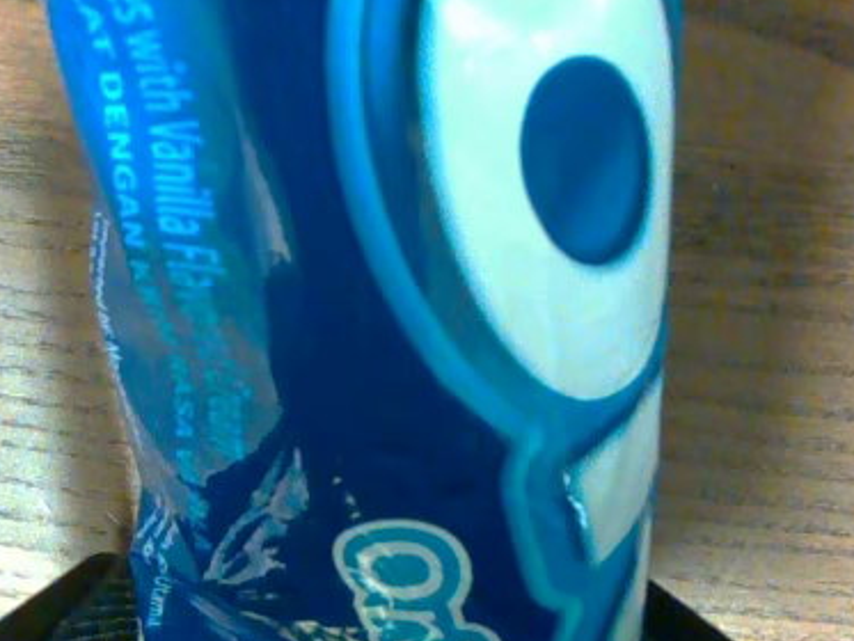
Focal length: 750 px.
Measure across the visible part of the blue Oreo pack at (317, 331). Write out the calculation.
Physical span ≈ 3.8 cm
Edge pixels: (106, 331), (662, 331)
Span in the image = 662 - 106 = 556 px
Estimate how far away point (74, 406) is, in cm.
8.9
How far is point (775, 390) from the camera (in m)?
0.087
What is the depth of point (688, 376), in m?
0.087
